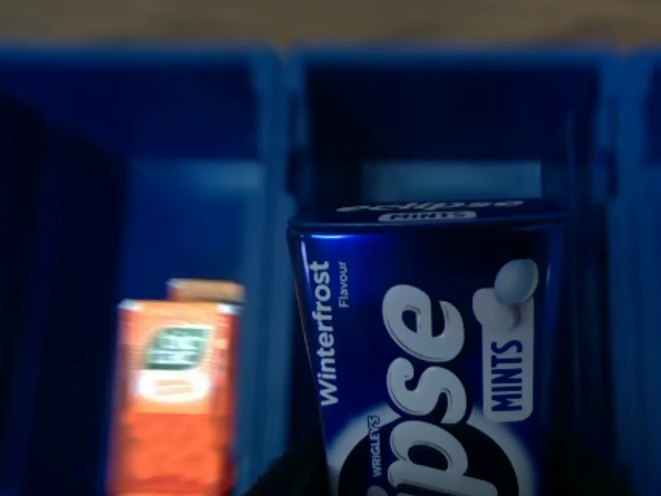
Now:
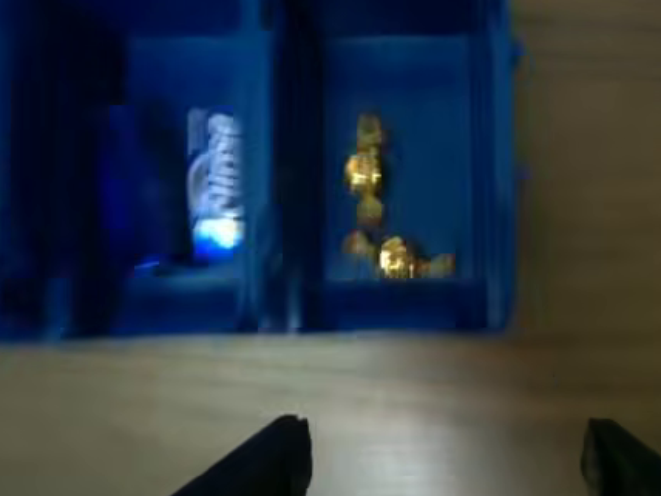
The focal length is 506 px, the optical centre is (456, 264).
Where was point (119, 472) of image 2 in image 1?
out of view
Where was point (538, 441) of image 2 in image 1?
out of view
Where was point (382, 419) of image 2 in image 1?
out of view
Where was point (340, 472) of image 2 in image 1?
out of view
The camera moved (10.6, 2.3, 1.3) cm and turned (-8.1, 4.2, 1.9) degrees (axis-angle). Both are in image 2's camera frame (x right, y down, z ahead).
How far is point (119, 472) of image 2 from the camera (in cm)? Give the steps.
In image 1: out of view, so can't triangulate
Estimated depth ≈ 23.7 cm
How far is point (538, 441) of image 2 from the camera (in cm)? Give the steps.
In image 1: out of view, so can't triangulate
Estimated depth ≈ 24.5 cm
